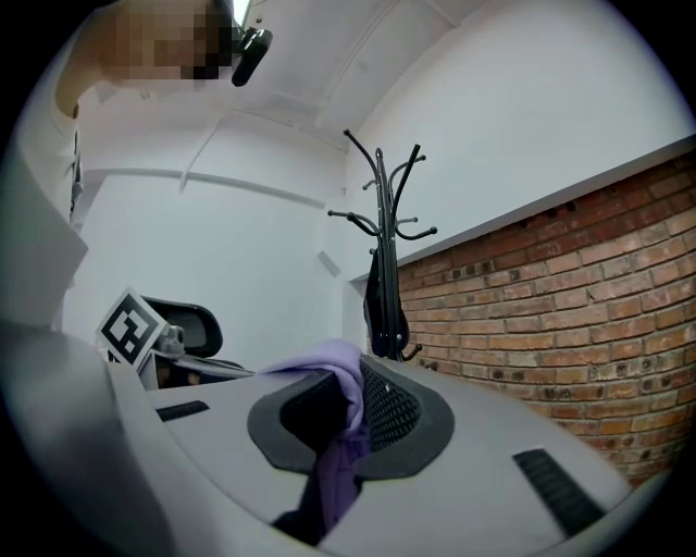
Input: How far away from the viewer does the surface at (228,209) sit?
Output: ~100.8 centimetres.
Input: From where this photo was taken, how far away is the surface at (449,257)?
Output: ~68.8 centimetres.
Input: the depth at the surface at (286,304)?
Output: ~109.9 centimetres.
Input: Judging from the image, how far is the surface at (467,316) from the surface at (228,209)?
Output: ~160.8 centimetres.
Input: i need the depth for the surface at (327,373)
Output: ~8.7 centimetres.
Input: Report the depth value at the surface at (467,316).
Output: ~57.9 centimetres.
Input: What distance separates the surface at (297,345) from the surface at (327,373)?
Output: ~113.5 centimetres.
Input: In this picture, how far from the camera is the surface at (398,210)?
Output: ~82.2 centimetres.
